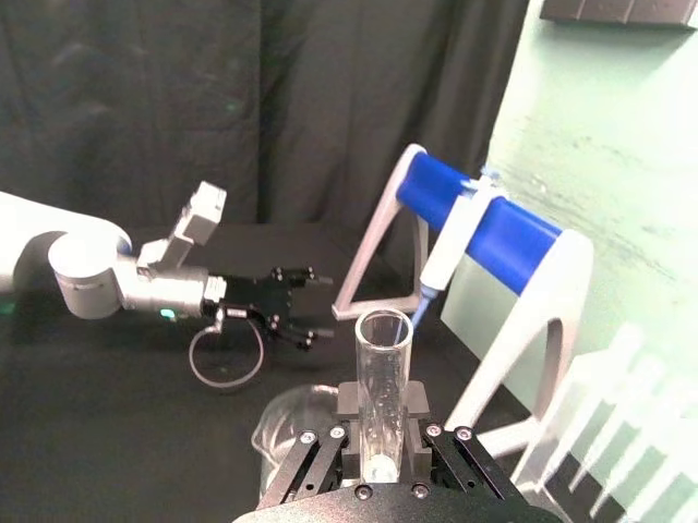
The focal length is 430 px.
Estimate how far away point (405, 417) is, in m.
0.143
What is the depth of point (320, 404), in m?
0.382
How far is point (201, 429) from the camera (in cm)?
45.8
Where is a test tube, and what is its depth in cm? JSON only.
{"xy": [384, 331], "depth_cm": 13.4}
